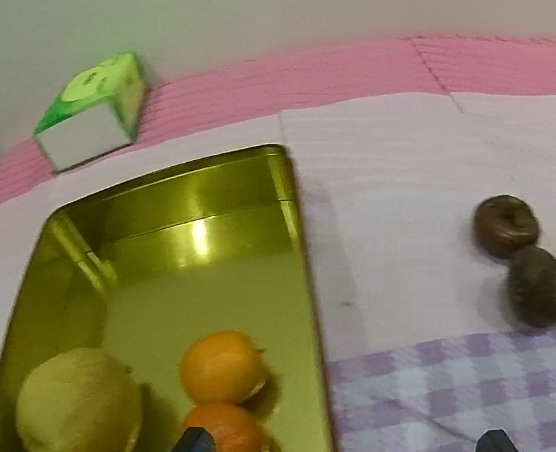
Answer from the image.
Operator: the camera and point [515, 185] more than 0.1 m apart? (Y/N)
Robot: Y
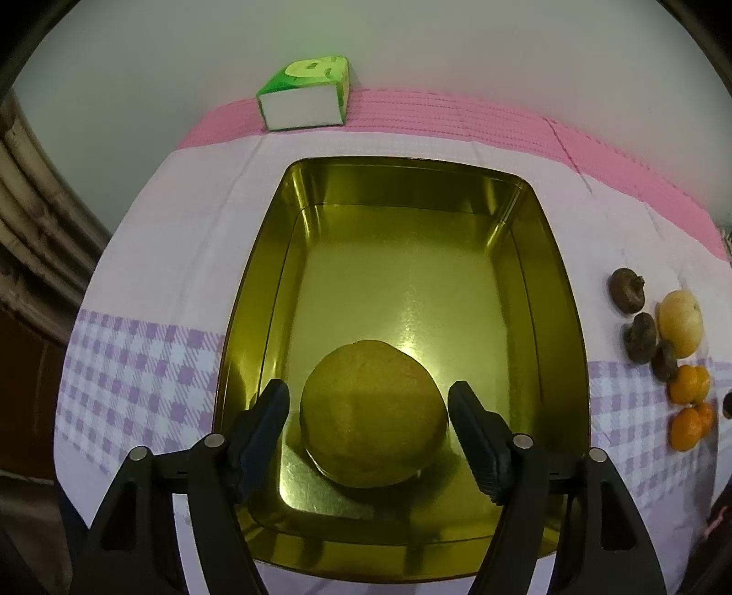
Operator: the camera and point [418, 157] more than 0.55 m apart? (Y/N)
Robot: N
